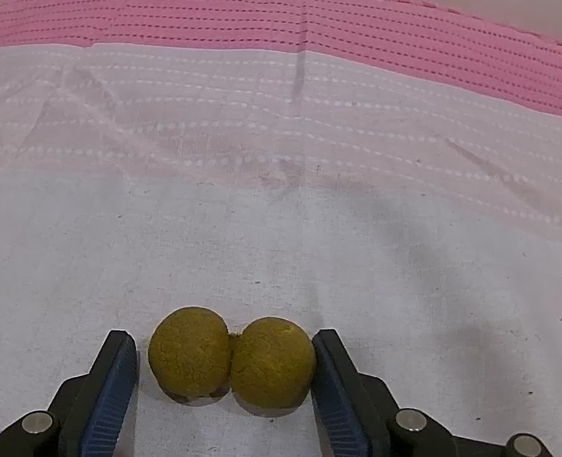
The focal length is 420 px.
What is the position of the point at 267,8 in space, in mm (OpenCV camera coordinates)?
(-6, -175, 300)

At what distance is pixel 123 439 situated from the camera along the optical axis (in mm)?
102

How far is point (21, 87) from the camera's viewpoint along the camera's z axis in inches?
8.38

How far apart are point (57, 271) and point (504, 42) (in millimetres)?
389

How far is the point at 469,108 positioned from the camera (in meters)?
0.23

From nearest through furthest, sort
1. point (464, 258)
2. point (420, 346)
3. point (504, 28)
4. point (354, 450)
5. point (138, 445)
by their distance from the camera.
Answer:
point (354, 450)
point (138, 445)
point (420, 346)
point (464, 258)
point (504, 28)

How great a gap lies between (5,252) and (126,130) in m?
0.08

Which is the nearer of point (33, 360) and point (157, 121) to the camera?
point (33, 360)

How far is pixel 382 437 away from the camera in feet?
0.24

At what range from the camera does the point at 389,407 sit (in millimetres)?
84

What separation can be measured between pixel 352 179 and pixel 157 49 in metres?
0.16

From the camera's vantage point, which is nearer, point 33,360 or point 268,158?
point 33,360

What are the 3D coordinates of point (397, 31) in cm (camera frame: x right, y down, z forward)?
(9.7, -15.4, 29.7)

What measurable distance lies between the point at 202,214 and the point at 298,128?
0.07m

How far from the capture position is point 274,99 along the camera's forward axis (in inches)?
8.38

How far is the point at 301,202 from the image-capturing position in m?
0.17

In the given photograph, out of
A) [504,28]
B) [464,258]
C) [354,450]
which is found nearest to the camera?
[354,450]

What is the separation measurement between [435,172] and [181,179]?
11.6 centimetres

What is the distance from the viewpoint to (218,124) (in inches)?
7.70

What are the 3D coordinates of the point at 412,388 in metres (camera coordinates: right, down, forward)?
(0.043, 0.049, 0.120)

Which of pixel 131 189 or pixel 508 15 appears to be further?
pixel 508 15

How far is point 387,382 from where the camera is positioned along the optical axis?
12.1cm

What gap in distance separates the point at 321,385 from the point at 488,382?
6.4 centimetres
